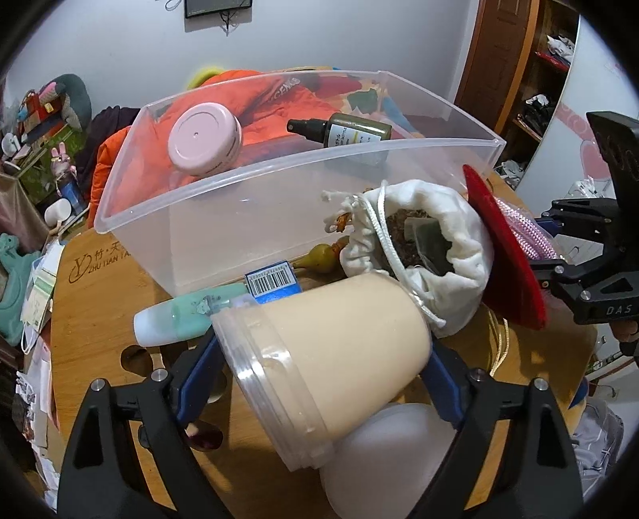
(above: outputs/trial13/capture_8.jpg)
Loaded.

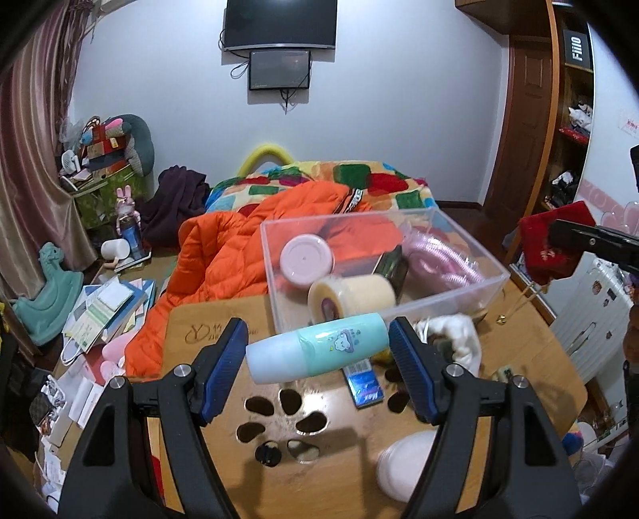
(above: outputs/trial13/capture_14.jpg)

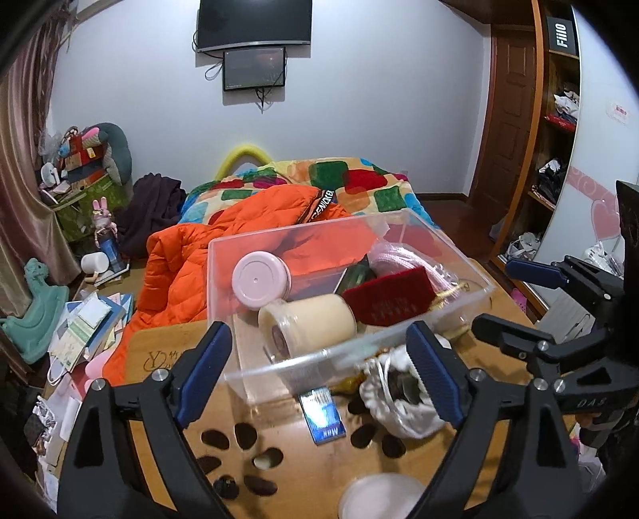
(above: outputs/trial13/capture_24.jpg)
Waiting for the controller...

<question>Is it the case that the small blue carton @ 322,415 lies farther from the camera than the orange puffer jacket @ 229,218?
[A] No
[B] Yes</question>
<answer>[A]</answer>
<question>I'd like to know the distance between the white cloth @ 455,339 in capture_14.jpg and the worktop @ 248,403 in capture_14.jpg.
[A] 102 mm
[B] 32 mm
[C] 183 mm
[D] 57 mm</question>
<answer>[C]</answer>
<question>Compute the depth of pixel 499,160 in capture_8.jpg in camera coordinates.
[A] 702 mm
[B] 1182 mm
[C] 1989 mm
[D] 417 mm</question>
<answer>[B]</answer>
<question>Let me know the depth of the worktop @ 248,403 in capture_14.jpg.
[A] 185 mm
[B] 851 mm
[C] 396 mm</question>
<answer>[A]</answer>
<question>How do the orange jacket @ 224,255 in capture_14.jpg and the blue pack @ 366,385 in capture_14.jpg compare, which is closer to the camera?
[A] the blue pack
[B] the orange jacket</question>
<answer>[A]</answer>
